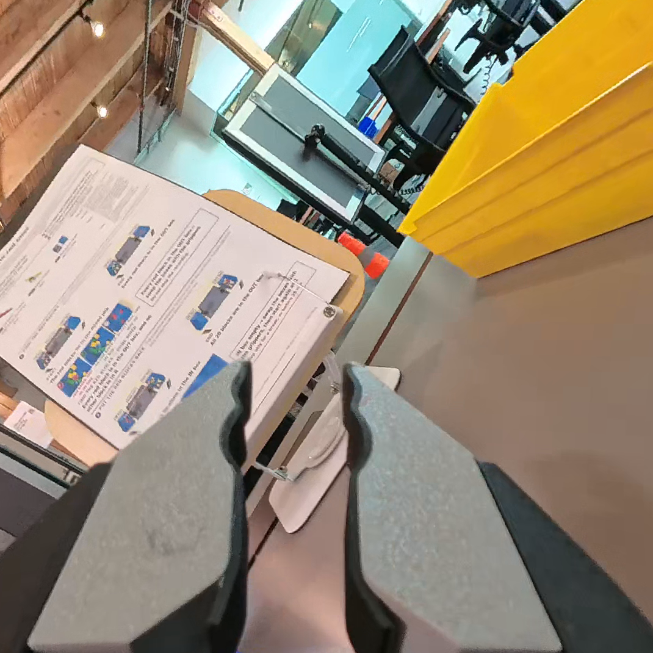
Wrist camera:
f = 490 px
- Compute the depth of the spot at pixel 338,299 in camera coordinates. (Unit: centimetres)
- 52.4 cm
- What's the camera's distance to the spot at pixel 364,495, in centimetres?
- 8.4 cm
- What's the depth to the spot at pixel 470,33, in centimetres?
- 385.6 cm
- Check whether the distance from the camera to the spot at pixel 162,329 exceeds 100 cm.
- no
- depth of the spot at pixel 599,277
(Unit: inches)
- 15.1 in
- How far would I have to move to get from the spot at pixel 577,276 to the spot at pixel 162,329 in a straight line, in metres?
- 0.395 m
